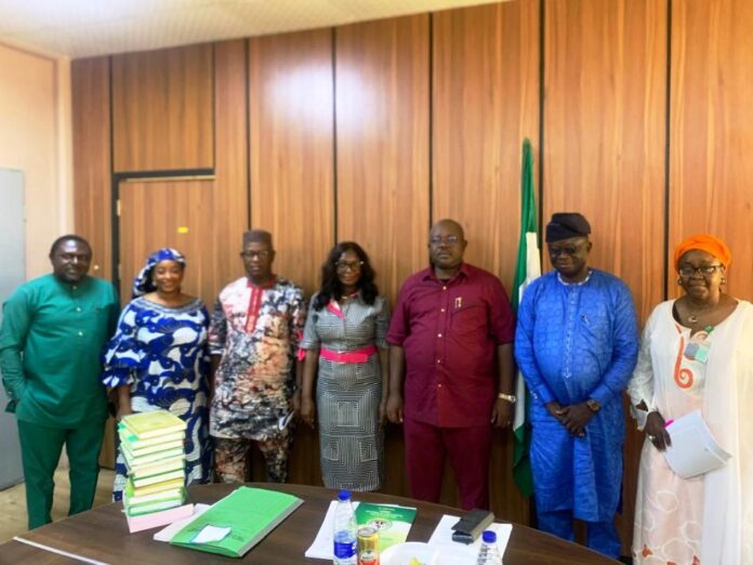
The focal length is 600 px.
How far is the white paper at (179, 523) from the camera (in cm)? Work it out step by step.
Edge pixels: (157, 540), (208, 504)
Physical size ≈ 18.8 cm
Size in the image = √((208 - 157)² + (540 - 504)²) = 62 px
Depth = focal length × physical size / size in the image = 600 × 18.8 / 62 = 181.9 cm
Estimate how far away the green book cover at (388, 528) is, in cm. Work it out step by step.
Edge pixels: (355, 514), (416, 514)
Physical size ≈ 18.6 cm
Size in the image = 416 - 355 = 61 px
Depth = focal length × physical size / size in the image = 600 × 18.6 / 61 = 183.0 cm
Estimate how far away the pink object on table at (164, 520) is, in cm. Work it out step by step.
Edge pixels: (127, 525), (194, 512)
Physical size ≈ 21.0 cm
Size in the image = √((194 - 127)² + (525 - 512)²) = 68 px
Depth = focal length × physical size / size in the image = 600 × 21.0 / 68 = 185.3 cm
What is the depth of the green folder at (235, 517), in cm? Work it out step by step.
Edge pixels: (170, 542), (302, 500)
Physical size ≈ 41.7 cm
Size in the image = √((302 - 170)² + (542 - 500)²) = 139 px
Depth = focal length × physical size / size in the image = 600 × 41.7 / 139 = 180.0 cm
